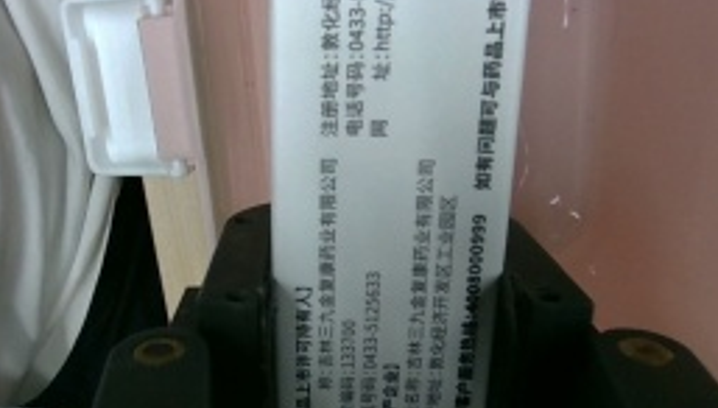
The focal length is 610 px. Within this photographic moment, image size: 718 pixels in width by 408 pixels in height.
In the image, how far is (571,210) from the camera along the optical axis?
28.6 cm

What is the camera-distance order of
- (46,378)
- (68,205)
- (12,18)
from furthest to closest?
(46,378), (68,205), (12,18)

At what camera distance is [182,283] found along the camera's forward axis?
284 mm

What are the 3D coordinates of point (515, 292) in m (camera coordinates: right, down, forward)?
(0.020, 0.011, 0.080)

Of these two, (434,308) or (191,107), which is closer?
(434,308)

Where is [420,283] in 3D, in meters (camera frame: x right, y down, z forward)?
(0.008, 0.011, 0.082)

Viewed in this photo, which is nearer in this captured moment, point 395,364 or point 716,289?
point 395,364

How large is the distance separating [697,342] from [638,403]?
0.161 metres

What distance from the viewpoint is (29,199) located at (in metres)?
0.280

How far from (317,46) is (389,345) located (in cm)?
4.1

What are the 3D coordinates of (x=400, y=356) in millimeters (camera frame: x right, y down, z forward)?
(6, 21, 85)

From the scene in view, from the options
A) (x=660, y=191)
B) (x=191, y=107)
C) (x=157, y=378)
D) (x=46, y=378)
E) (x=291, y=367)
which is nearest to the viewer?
(x=157, y=378)

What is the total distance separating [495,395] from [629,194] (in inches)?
7.40

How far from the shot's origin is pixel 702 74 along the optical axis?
0.663ft

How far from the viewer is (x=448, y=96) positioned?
0.249 feet

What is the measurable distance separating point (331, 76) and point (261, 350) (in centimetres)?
3.5

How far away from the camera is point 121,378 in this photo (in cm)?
6.3

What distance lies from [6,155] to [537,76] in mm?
238

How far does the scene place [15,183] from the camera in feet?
0.886

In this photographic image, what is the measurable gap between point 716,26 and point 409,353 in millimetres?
169

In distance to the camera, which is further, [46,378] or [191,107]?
[46,378]

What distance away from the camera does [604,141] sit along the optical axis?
27.2cm

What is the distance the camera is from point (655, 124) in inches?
9.06
